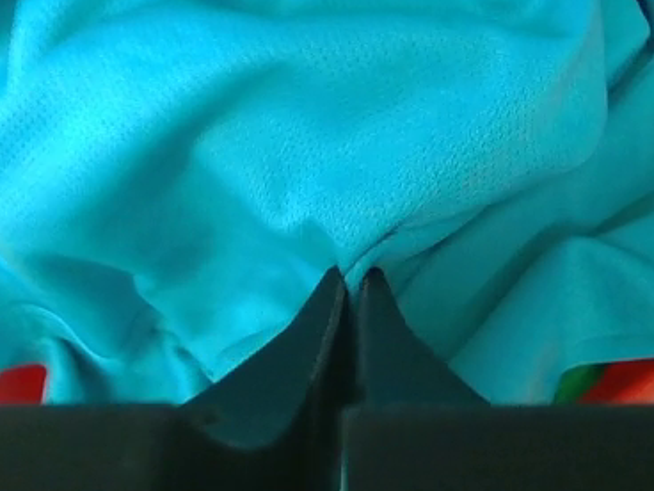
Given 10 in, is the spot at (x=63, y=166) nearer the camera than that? Yes
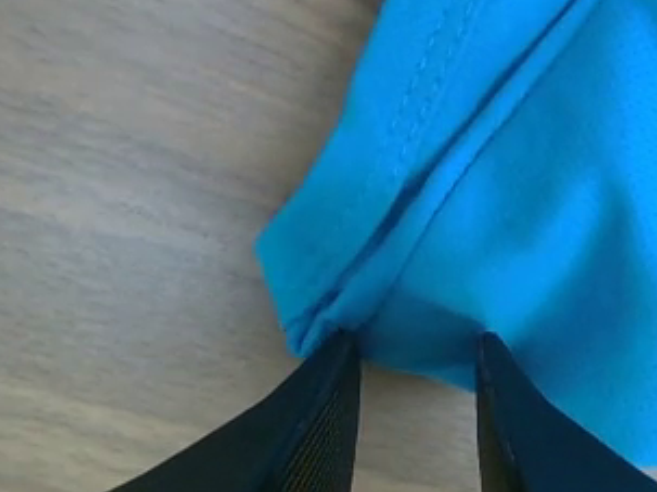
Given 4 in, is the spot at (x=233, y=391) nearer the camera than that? No
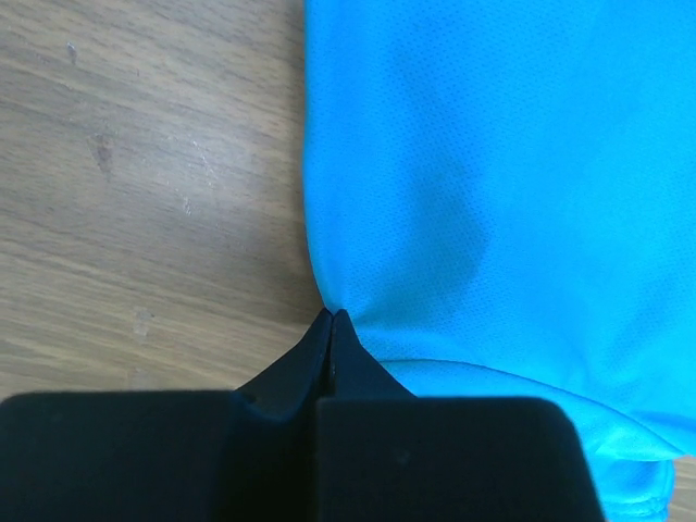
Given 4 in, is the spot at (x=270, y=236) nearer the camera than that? No
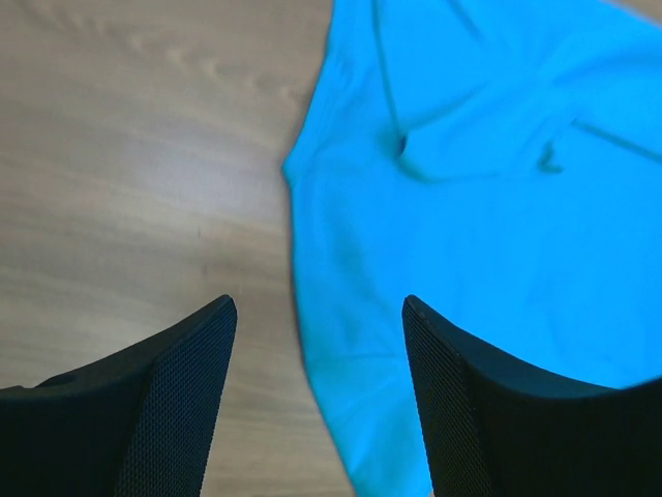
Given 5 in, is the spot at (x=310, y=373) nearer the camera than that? No
